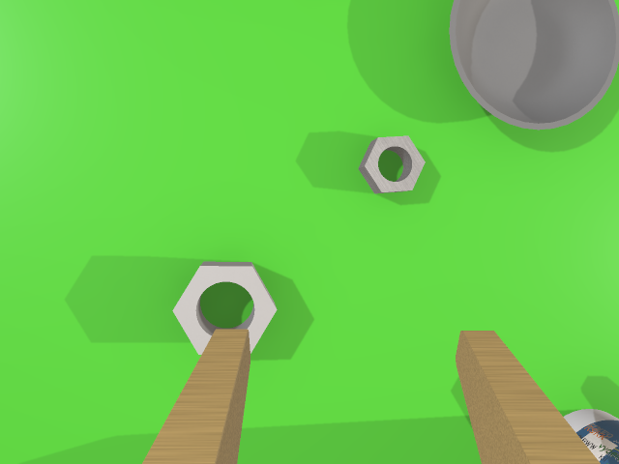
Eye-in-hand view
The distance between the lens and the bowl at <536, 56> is 25 cm.
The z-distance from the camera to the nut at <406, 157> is 24 cm.
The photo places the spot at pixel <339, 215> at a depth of 24 cm.
